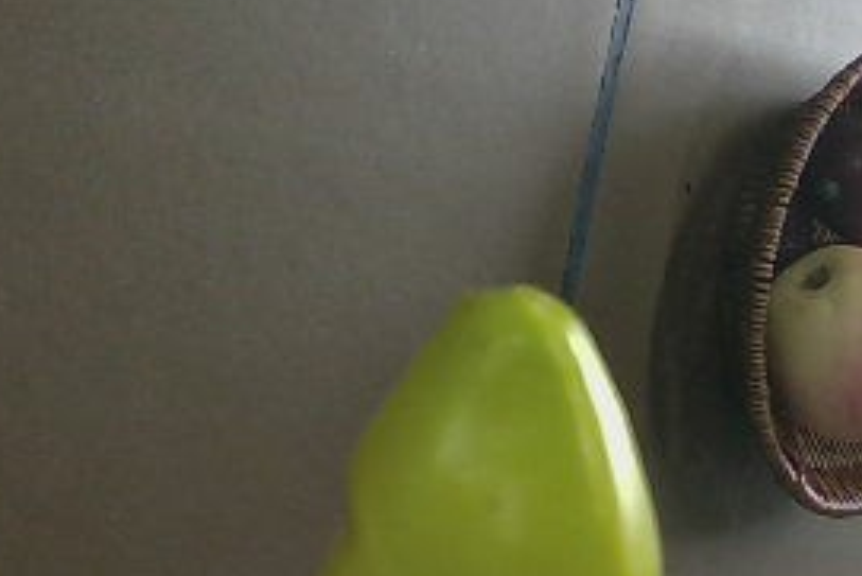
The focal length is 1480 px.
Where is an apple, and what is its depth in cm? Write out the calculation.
Pixel: (857, 338)
Edge pixels: (858, 246), (858, 437)
Apparent size = 437 - 246 = 191 px
Actual size ~ 8.2 cm
Depth = focal length * actual size / apparent size = 1480 * 8.2 / 191 = 63.5 cm
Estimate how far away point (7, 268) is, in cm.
42.2
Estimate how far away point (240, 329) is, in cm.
48.3
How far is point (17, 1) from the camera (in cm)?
41.5
